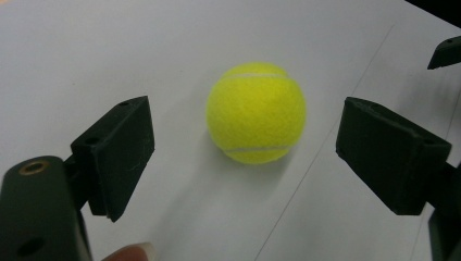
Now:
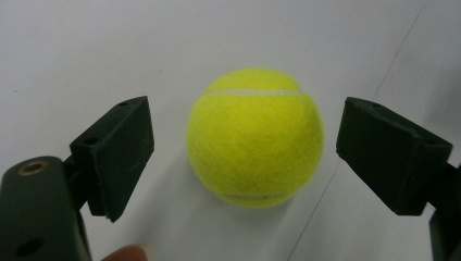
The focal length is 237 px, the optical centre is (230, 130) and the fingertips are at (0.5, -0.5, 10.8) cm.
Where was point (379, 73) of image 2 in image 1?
[357, 76]
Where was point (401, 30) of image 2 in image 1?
[375, 43]
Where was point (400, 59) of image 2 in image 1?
[374, 65]
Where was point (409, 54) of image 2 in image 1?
[381, 62]
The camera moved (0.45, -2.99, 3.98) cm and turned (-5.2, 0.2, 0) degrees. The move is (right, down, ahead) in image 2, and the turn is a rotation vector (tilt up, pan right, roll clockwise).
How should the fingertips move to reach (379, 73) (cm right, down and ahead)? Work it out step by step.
Same point in image 1: (357, 76)
Lens distortion: small
With the camera's turn undone = (357, 76) rotated by (5.2, -0.2, 0) degrees = (359, 53)
Shift in x = 359 - 379 = -20 px
Pixels from centre = 359 - 230 = 129 px
Depth = (focal length * move right - pixels from centre * move ahead) / shift = (237 * 0.45 - 129 * 3.98) / (-20) = (106.65 - 513.42) / (-20) = -406.77 / (-20) = 20.3 cm
Right of the camera ~ 13.0 cm
Down from the camera ~ -5.0 cm
From the fingertips = (right, down, depth) - fingertips = (13.0, -5.0, 20.3) - (0.5, -0.5, 10.8) = (12.5, -4.5, 9.5) cm
Would closing now pinch that exact spot? no
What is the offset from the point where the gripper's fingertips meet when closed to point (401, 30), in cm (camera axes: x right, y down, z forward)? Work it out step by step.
Same point in image 1: (375, 43)
Lens distortion: small
With the camera's turn undone = (375, 43) rotated by (5.2, -0.2, 0) degrees = (379, 18)
Shift in x = 379 - 401 = -22 px
Pixels from centre = 379 - 230 = 149 px
Depth = (focal length * move right - pixels from centre * move ahead) / shift = (237 * 0.45 - 149 * 3.98) / (-22) = (106.65 - 593.02) / (-22) = -486.37 / (-22) = 22.1 cm
Right of the camera ~ 16.2 cm
Down from the camera ~ -9.4 cm
From the fingertips = (right, down, depth) - fingertips = (16.2, -9.4, 22.1) - (0.5, -0.5, 10.8) = (15.7, -8.9, 11.3) cm
Would closing now pinch that exact spot? no
